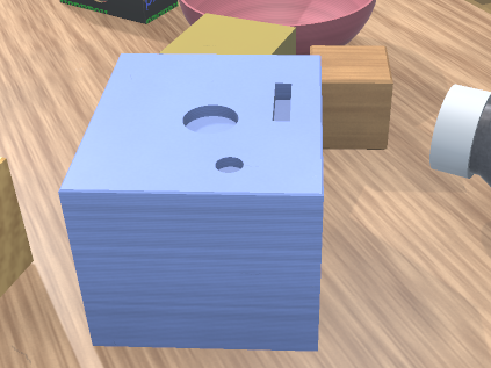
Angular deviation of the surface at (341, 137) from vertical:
0°
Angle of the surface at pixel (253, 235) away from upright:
0°
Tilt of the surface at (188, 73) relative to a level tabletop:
0°
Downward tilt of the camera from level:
35°
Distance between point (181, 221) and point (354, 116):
5 inches
